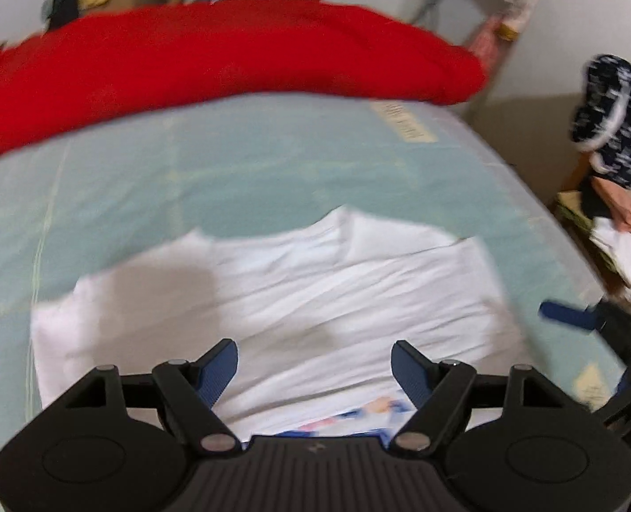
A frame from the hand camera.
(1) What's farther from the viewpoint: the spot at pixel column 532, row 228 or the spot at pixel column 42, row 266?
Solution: The spot at pixel column 532, row 228.
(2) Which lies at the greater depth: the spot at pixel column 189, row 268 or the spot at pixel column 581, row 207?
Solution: The spot at pixel column 581, row 207.
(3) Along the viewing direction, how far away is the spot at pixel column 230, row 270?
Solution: About 27.2 centimeters.
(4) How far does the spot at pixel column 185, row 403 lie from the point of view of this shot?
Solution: About 7.2 centimeters.
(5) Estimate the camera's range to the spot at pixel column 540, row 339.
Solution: About 30.5 centimeters.
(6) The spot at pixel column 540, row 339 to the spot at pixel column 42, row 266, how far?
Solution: About 53.1 centimeters.
